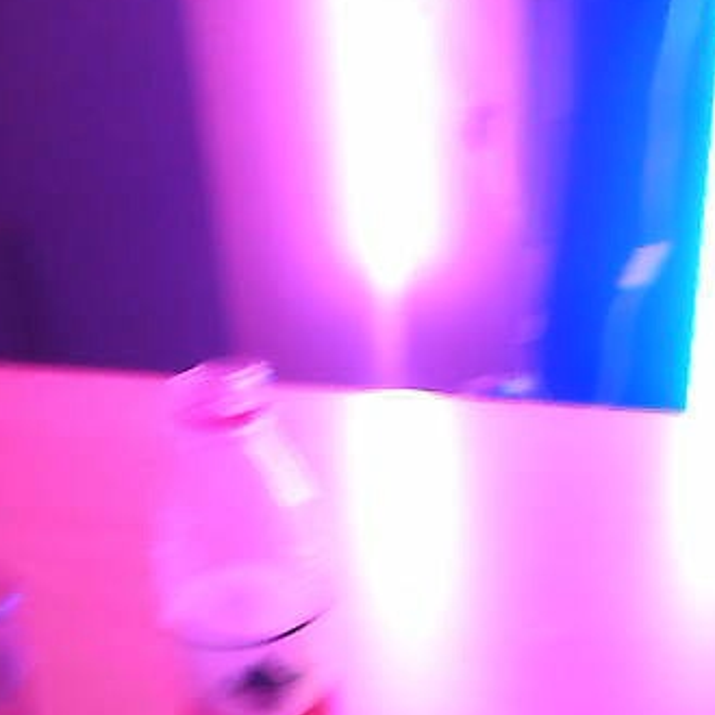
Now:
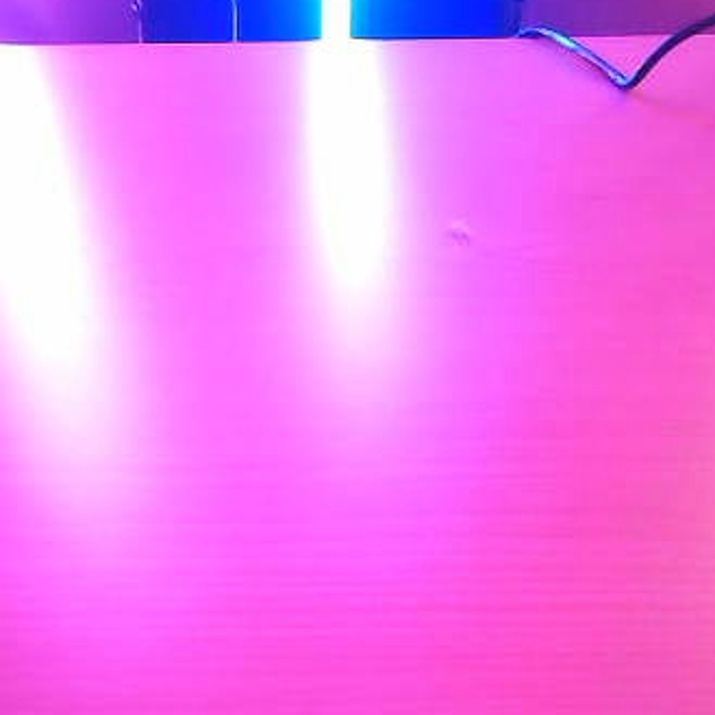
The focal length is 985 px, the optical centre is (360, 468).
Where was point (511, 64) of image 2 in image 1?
out of view
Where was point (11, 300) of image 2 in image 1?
[462, 675]
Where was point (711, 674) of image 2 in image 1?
out of view
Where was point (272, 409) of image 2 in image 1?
out of view
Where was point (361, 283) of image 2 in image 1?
out of view
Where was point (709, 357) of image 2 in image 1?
out of view
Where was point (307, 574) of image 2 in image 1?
out of view
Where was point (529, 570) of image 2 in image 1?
out of view
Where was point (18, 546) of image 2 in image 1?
out of view
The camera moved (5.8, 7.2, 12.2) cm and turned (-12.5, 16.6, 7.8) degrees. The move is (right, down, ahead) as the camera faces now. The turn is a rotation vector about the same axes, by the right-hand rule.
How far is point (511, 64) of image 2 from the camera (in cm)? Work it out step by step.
In image 1: out of view, so can't triangulate
Depth ≈ 74.1 cm
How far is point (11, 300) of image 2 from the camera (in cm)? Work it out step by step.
In image 1: (462, 675)
Lens distortion: small
Without the rotation = (462, 675) rotated by (12.5, -16.6, -7.8) degrees = (187, 461)
Disparity in x = 187 - 11 = 176 px
Pixels from centre = 187 - 360 = -173 px
Depth = (focal length · move right - pixels from centre · move ahead) / disparity = (985 · 5.8 - (-173) · 12.2) / 176 = (5713 - (-2110.6)) / 176 = 7823.6 / 176 = 44.5 cm
